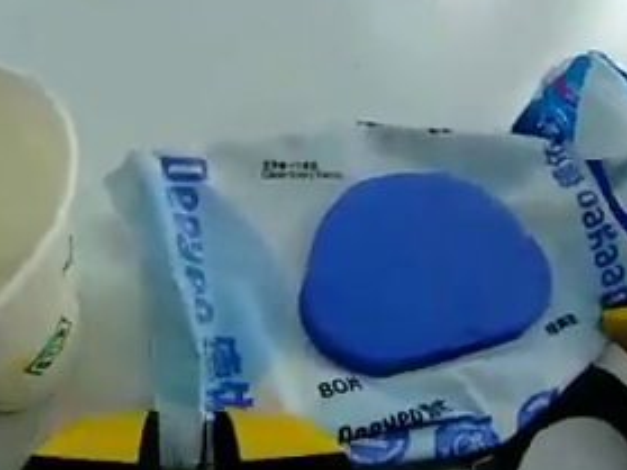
Check whether the distance from the camera to pixel (126, 23) is below 10 cm. (yes/no)

No

Tell me whether pixel (486, 167) is closer to the camera than pixel (504, 369). (yes/no)

No

how far apart pixel (126, 23) and pixel (486, 167)
(in cm)

20.2 cm

Which sits in front relative to the camera, pixel (592, 324) or pixel (513, 426)?

Pixel (513, 426)

Pixel (129, 122) is how far from the camera in cm?

19.1 cm

What's the z-distance of pixel (394, 205) from the camera in cm?

17.6 cm

